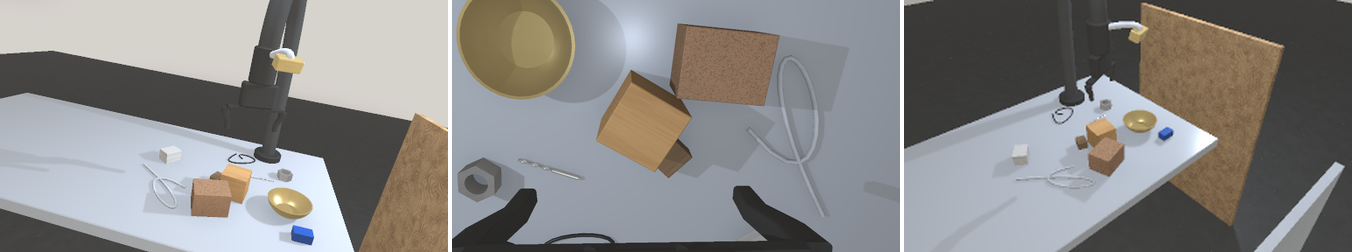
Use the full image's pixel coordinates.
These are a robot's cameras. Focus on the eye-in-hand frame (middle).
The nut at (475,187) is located 26.0 centimeters from the end effector's fingertips.
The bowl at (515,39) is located 21.9 centimeters from the end effector's fingertips.
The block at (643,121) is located 11.5 centimeters from the end effector's fingertips.
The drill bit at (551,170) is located 21.0 centimeters from the end effector's fingertips.
